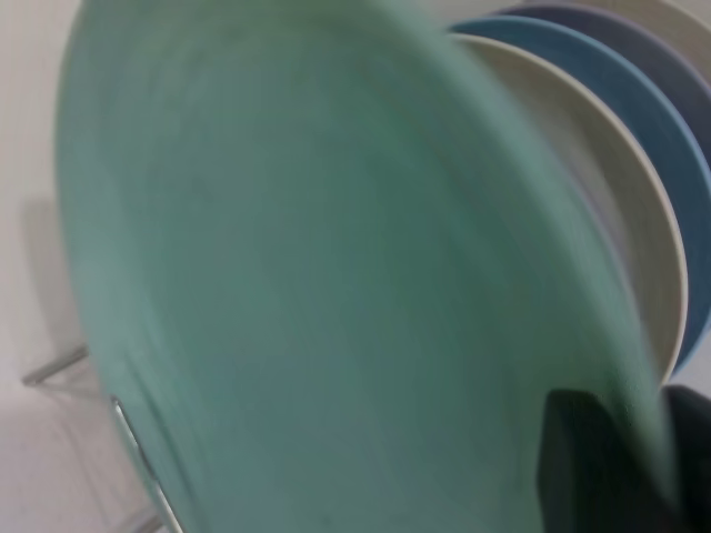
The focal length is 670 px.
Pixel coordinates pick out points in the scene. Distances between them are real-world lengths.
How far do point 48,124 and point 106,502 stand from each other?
17.5cm

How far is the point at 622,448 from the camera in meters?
0.102

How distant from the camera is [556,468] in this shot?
0.372ft

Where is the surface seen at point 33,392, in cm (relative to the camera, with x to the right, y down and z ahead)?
(-13.7, 5.2, 29.5)

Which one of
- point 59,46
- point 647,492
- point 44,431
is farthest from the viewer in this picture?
point 59,46

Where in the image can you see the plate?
(333,289)

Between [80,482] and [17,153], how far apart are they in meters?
0.150

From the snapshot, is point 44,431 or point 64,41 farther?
point 64,41

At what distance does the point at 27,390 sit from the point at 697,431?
10.62 inches

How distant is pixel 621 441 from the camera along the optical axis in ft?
0.343

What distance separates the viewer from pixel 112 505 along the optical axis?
305mm

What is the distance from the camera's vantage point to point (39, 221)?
30.9cm

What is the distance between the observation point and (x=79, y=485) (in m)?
0.299

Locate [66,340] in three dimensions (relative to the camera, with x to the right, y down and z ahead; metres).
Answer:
(-0.127, 0.031, 0.305)

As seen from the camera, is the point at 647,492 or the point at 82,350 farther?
the point at 82,350

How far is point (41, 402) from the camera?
0.296 meters

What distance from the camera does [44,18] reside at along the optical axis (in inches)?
12.82

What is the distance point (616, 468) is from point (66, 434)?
26.3cm
